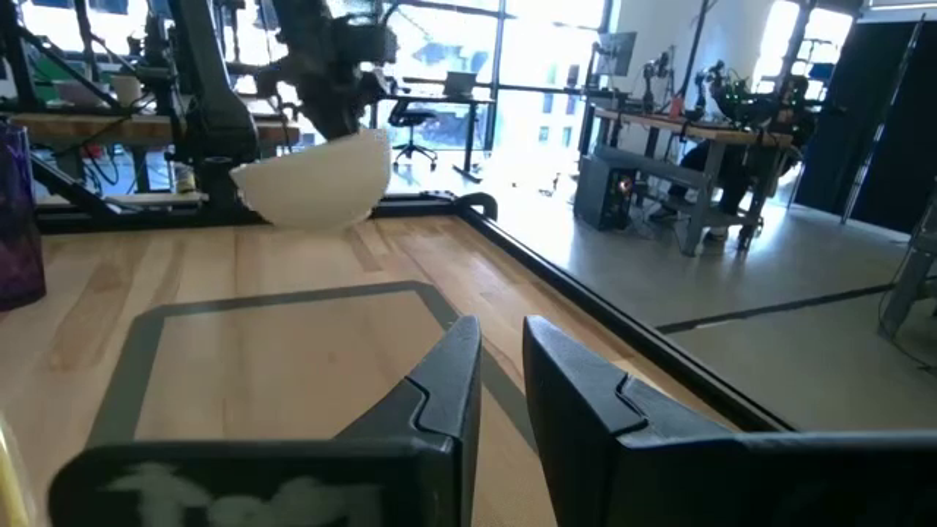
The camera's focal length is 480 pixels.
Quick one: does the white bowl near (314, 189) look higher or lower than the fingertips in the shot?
higher
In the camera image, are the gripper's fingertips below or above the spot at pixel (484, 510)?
above
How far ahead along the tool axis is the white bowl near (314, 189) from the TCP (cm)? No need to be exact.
29
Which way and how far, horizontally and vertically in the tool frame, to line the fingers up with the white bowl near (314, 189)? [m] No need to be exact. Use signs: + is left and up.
(0.14, -0.03)
